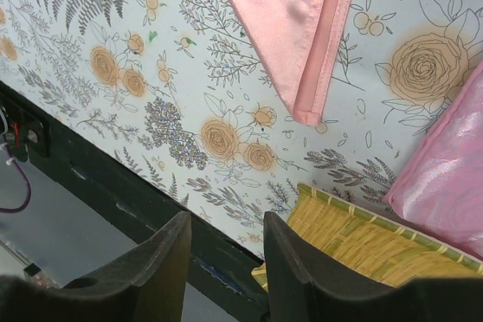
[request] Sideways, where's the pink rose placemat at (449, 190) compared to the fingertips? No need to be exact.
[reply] 13 centimeters right
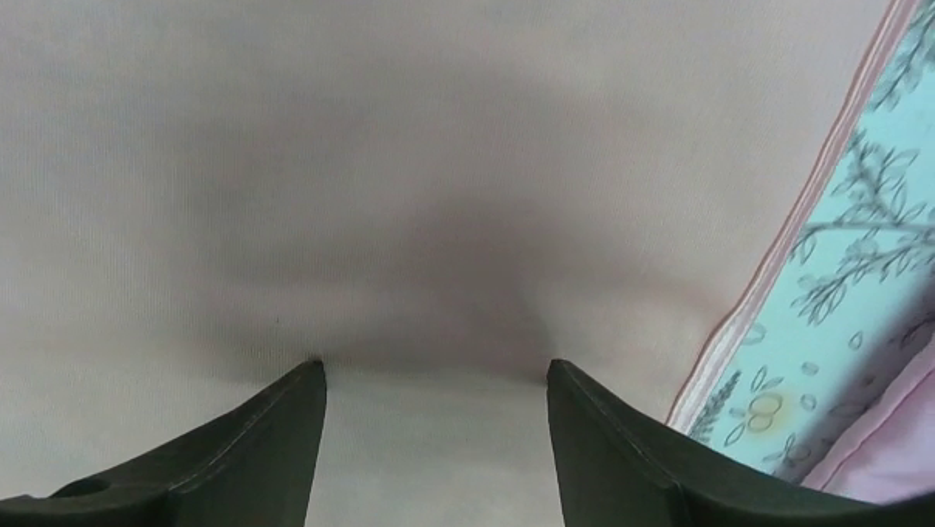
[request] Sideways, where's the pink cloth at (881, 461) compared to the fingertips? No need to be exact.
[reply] 12 centimeters right
